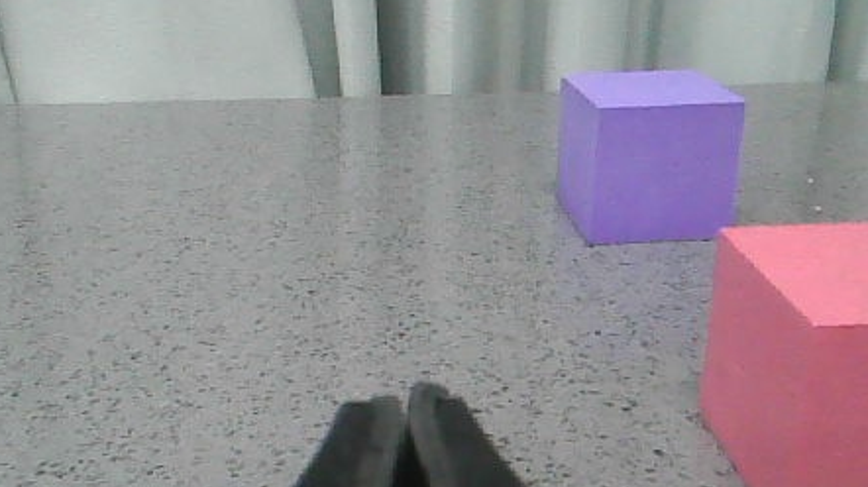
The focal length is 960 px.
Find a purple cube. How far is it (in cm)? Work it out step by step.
Location: (649, 136)
Edges: (560, 157), (739, 157)
Apparent span = 739 - 560 = 179 px
Real span ≈ 7.7 cm
Distance = focal length · real span / apparent span = 960 · 7.7 / 179 = 41.3 cm
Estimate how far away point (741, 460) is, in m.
0.254
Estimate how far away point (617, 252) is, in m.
0.396
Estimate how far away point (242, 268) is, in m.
0.388
